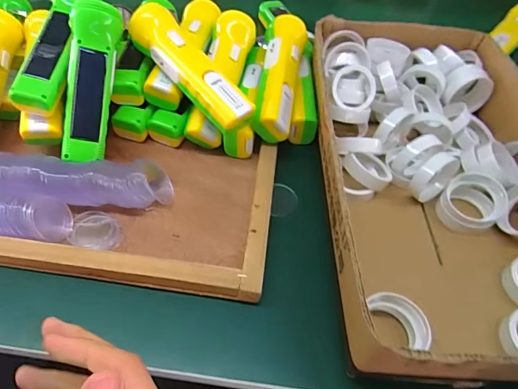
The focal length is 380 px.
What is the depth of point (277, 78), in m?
0.427
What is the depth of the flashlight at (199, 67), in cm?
41.0
